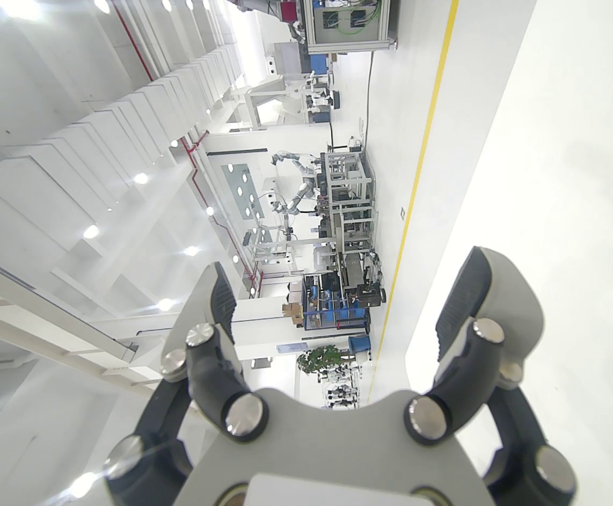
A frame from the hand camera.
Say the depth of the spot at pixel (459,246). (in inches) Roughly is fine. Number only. 15
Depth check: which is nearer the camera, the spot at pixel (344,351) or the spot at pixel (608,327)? spot at pixel (608,327)
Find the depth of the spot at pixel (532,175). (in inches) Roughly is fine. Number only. 8
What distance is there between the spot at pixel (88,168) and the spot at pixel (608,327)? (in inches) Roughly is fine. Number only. 151
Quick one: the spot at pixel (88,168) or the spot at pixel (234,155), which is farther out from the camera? spot at pixel (234,155)
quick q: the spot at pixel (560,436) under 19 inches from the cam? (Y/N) Y
